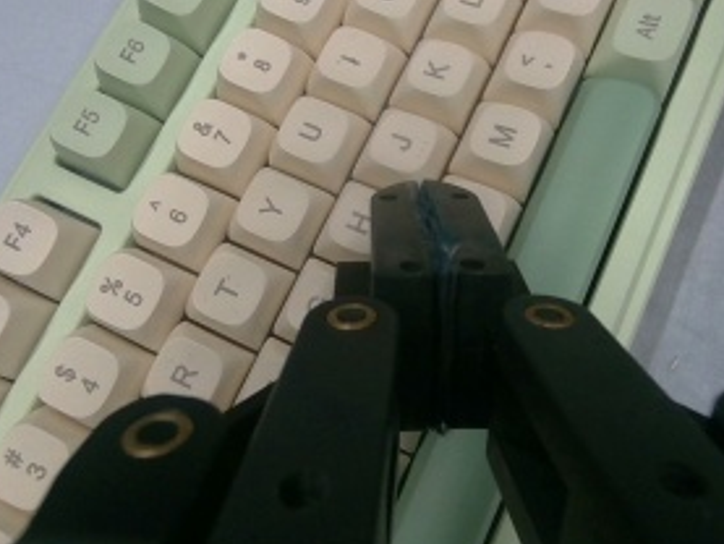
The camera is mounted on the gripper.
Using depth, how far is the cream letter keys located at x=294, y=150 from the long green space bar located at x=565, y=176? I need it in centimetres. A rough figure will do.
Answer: Around 6 cm.
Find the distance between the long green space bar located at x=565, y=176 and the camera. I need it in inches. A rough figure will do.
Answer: Somewhere near 4 in.
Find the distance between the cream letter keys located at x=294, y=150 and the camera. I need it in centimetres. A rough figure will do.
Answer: Looks like 12 cm.
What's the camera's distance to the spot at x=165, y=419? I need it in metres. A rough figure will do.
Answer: 0.06 m.
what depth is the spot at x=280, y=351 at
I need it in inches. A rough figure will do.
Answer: Estimated at 4 in.
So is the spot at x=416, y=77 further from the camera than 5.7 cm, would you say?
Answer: yes
